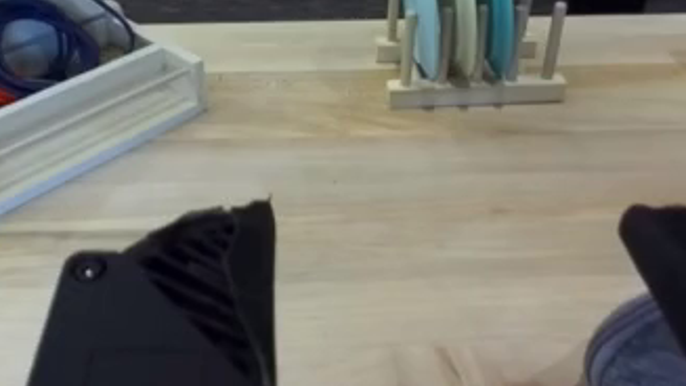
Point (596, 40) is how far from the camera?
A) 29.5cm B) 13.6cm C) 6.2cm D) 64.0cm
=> D)
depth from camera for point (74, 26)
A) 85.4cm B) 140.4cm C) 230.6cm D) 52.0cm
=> D)
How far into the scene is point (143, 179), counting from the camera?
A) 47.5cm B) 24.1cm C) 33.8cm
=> A)
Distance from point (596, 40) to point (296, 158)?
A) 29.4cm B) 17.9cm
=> A)
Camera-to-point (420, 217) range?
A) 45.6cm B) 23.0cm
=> A)
